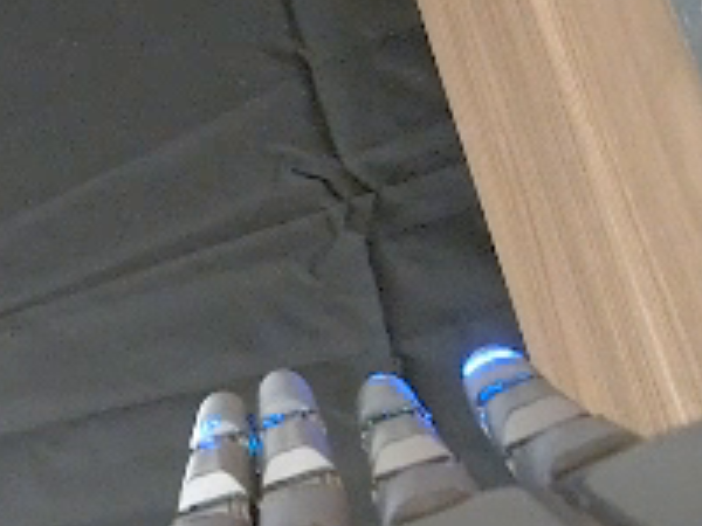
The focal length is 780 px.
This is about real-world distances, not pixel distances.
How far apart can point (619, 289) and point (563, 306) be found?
70 mm

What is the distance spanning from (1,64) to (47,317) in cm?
24.5

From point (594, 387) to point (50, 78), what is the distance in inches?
20.83

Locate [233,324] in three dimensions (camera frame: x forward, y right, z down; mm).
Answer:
(642, -96, 46)

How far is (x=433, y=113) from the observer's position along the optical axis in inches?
25.68

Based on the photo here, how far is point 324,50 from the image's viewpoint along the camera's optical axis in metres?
0.676

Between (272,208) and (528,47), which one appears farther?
(272,208)

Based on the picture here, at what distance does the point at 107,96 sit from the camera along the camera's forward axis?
69.9cm

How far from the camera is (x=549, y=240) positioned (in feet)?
1.465

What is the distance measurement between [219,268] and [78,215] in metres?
0.143

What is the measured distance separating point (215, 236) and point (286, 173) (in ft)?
0.239

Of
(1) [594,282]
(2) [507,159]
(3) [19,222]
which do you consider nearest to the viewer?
(1) [594,282]

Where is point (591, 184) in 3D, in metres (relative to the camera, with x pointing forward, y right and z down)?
(0.385, 0.093, -0.028)

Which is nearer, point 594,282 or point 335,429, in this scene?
point 594,282

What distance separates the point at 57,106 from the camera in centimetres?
70.5

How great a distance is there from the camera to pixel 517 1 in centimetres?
41.3

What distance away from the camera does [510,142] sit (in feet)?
1.533

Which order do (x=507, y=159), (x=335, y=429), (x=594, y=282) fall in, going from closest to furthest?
(x=594, y=282), (x=507, y=159), (x=335, y=429)

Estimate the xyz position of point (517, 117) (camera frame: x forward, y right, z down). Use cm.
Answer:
(45.1, 7.6, -6.5)

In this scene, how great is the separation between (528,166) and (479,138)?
0.068 metres

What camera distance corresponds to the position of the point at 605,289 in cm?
39.4

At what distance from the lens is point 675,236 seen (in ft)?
1.071
